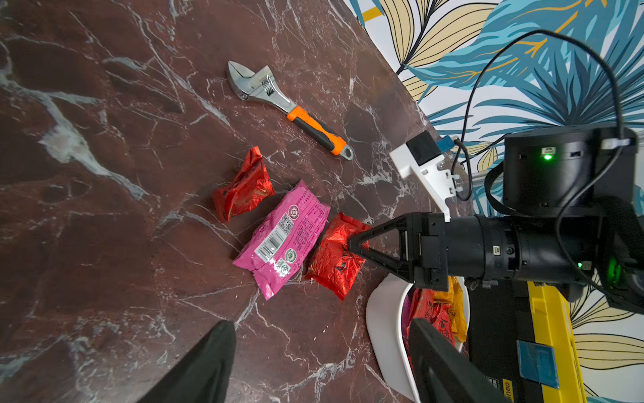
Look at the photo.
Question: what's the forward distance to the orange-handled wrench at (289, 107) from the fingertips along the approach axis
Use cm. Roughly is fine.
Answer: ~25 cm.

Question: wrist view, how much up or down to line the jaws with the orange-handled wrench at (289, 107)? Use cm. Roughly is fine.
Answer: Up: 6 cm.

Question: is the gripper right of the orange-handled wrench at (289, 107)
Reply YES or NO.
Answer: YES.

